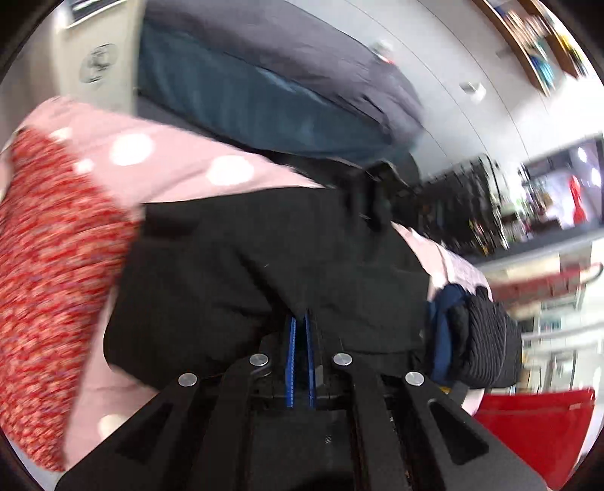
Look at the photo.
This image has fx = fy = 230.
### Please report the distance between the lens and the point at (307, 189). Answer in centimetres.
43.1 centimetres

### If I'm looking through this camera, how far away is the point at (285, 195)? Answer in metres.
0.401 metres

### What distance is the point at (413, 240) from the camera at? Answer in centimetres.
62.6 centimetres

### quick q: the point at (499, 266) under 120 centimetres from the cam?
Nope

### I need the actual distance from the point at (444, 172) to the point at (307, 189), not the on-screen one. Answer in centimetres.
145.3 centimetres

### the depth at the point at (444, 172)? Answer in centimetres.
136.5 centimetres

